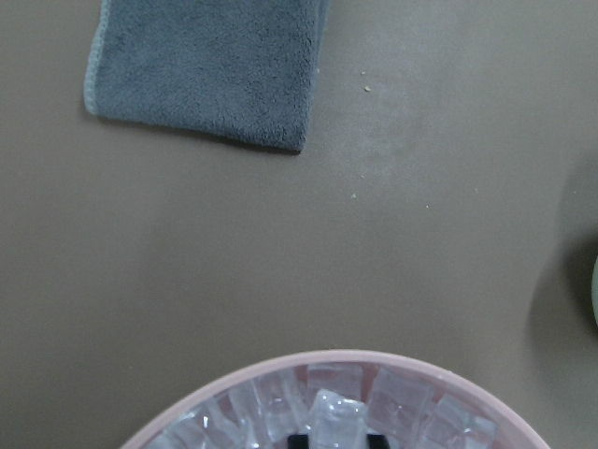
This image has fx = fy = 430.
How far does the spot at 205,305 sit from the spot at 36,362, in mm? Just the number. 89
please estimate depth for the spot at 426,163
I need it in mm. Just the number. 270
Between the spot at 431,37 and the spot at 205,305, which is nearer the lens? spot at 205,305
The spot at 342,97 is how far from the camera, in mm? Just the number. 266
